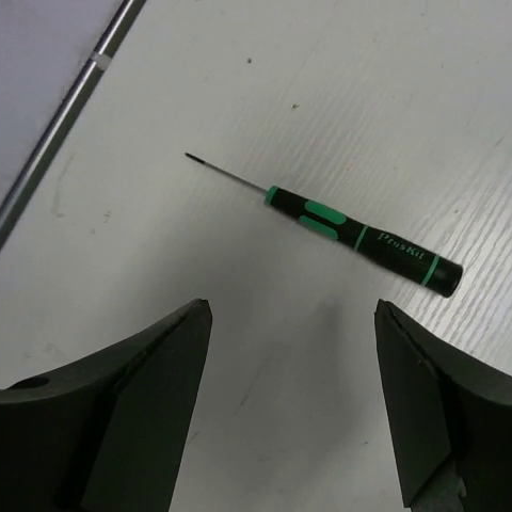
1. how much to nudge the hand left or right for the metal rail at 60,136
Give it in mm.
130 mm to the left
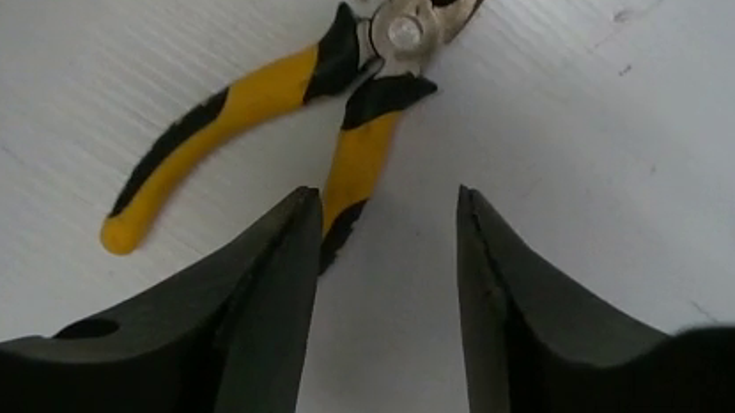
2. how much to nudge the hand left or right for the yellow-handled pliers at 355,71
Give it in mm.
11 mm to the left
